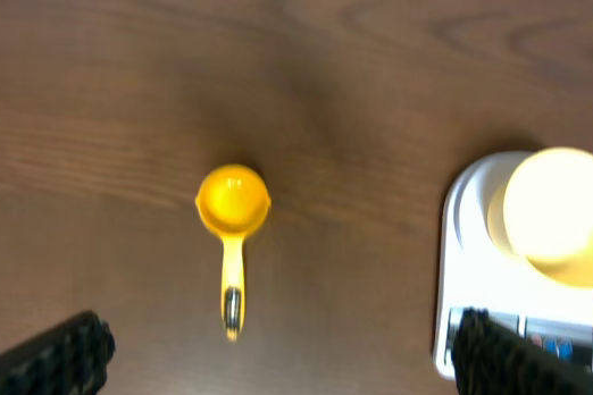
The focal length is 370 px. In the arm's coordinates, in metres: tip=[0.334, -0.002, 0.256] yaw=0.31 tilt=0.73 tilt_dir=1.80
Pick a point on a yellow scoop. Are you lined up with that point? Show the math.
Yellow scoop: at (232, 244)
Where the gripper would land if lowered vertically: (262, 315)
Gap right in the picture ~ -0.030 m
Gap up in the picture ~ 0.064 m
Picture right, in the arm's axes = (cos(yaw), sin(yaw)) = (cos(0.31), sin(0.31)) = (0.952, 0.305)
Picture up, in the arm's axes = (-sin(yaw), cos(yaw)) = (-0.305, 0.952)
Move = gap right * picture right + gap up * picture up = -0.030 * (0.952, 0.305) + 0.064 * (-0.305, 0.952) = (-0.048, 0.052) m
Goal = tip + move = (0.334, -0.002) + (-0.048, 0.052) = (0.286, 0.050) m
Distance to move = sqrt((-0.048)**2 + 0.052**2) = 0.071 m
Lined up (within 0.02 m)? 0.071 >= 0.02, so no
